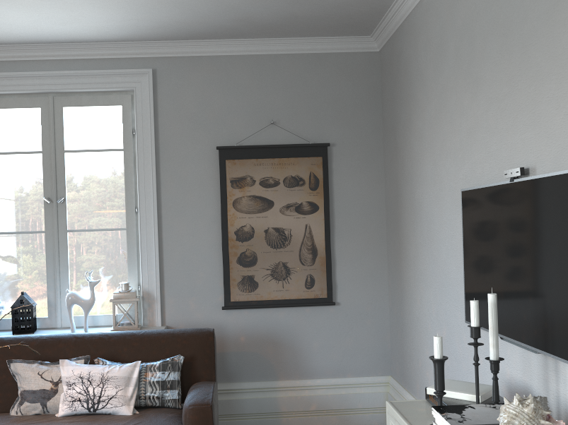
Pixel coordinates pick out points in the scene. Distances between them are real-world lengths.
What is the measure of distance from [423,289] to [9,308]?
2799mm

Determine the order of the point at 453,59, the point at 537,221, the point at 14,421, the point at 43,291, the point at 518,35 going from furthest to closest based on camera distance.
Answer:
1. the point at 43,291
2. the point at 14,421
3. the point at 453,59
4. the point at 518,35
5. the point at 537,221

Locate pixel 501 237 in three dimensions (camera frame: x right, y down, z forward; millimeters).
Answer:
(841, 98, 2456)

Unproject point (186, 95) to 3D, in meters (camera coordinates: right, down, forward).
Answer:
(-0.68, -0.82, 4.38)

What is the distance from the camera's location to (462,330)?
9.87 ft

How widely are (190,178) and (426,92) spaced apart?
68.2 inches

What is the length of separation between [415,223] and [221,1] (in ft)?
5.62

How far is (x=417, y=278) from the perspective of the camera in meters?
3.73

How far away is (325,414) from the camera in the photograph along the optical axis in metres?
4.35

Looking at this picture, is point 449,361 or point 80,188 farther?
point 80,188

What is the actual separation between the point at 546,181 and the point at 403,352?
224 cm

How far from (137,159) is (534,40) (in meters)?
2.82

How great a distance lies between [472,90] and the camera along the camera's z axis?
2.82 m

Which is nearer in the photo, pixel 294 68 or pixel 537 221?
pixel 537 221

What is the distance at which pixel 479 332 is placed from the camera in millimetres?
1970

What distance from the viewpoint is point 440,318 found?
3.34 m

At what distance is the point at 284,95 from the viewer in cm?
443

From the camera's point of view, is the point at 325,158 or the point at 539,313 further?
the point at 325,158

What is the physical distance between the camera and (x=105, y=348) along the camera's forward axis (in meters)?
3.69

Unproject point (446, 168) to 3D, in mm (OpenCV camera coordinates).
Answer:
(812, -220, 3176)

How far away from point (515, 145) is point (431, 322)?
1.38 m

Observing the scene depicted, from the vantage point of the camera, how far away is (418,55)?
359cm

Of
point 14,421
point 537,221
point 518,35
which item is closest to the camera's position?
point 537,221
